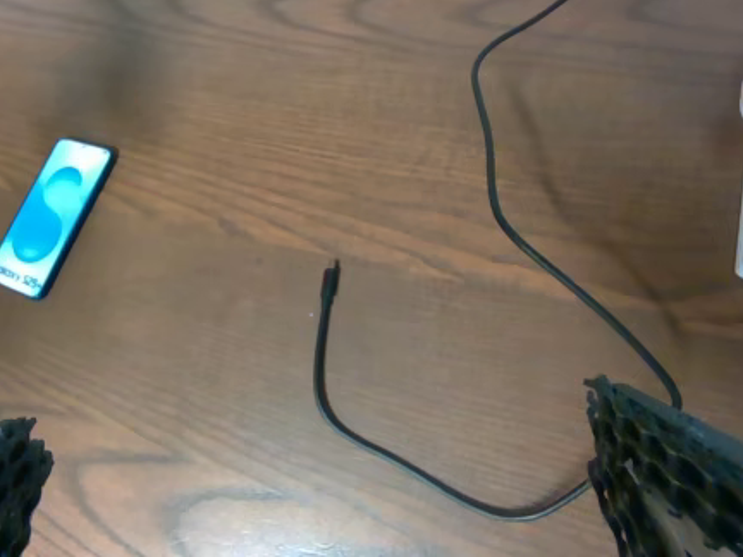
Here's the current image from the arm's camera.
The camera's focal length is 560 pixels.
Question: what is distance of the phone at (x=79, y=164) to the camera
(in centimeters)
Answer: 54.0

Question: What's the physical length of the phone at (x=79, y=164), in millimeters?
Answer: 156

